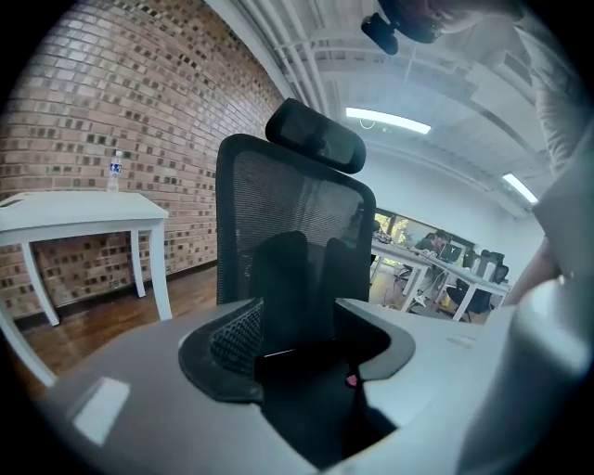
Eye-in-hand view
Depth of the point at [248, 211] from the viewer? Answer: 27.4 cm
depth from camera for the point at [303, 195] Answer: 34.9 cm
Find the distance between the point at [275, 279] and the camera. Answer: 28.2 cm
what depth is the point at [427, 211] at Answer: 245.7 cm
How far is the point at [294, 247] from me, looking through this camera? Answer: 31.2 cm
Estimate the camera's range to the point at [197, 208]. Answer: 105.3 cm
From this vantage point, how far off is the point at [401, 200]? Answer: 263.8 cm
